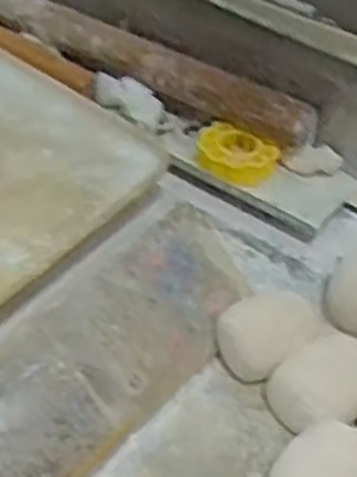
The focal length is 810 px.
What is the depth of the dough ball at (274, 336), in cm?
51.8
